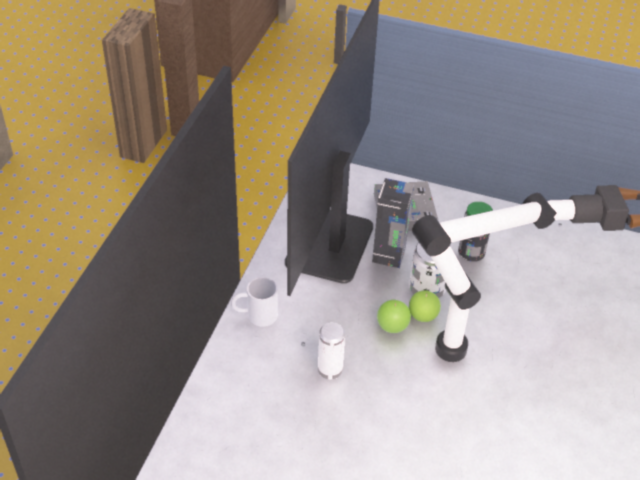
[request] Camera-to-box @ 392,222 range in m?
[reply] 2.25m
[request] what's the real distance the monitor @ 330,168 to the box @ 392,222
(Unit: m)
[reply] 0.20m
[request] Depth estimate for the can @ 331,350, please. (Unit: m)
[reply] 2.04m
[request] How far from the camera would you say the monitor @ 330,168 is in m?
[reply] 2.17m
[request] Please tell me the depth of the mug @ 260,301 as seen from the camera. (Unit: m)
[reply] 2.16m
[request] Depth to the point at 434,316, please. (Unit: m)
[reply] 2.21m
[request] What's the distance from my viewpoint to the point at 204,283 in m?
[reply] 2.77m
